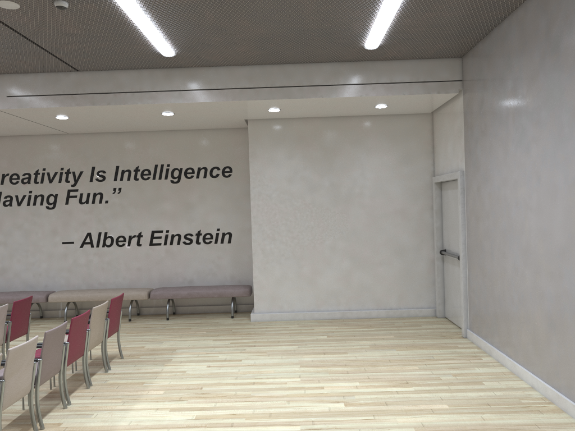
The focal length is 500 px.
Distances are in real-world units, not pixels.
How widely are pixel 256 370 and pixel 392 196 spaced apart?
4056mm

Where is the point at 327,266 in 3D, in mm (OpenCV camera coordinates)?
(689, 886, 8662)

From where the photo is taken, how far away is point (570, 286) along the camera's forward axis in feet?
14.6

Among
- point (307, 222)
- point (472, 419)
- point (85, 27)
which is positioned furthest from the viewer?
point (307, 222)

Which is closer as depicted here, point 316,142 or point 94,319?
point 94,319

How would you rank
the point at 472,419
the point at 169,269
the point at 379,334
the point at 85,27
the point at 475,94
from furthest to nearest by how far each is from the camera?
the point at 169,269
the point at 379,334
the point at 475,94
the point at 85,27
the point at 472,419

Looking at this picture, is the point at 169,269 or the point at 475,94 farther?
the point at 169,269

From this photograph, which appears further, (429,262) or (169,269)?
(169,269)

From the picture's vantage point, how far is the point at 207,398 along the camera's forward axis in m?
5.18

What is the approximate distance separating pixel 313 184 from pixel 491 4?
418 cm

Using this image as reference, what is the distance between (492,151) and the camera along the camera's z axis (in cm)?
609

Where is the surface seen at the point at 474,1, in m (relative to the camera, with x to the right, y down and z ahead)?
(1.91, -2.19, 5.09)

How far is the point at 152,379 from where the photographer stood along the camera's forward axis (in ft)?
19.0

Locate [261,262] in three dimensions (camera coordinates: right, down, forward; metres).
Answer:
(-0.45, 0.82, 8.68)

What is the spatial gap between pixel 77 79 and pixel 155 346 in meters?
4.01

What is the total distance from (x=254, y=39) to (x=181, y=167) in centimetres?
404

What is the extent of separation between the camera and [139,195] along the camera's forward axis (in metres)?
9.53

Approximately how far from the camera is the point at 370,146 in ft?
28.3

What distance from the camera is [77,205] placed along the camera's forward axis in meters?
9.56

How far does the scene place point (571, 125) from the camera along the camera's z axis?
4346mm

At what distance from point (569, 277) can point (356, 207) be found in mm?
4429

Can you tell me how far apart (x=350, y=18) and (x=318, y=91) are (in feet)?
5.56

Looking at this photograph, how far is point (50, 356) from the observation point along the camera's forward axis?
4694 millimetres
